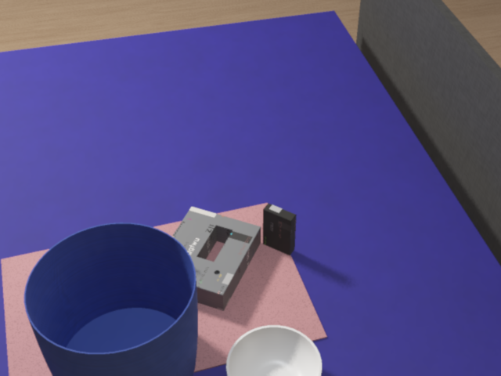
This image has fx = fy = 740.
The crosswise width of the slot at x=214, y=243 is 29 millimeters.
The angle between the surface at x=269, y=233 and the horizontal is 90 deg.
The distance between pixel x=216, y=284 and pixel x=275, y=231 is 133 millimeters.
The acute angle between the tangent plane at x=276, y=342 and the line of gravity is 37 deg.
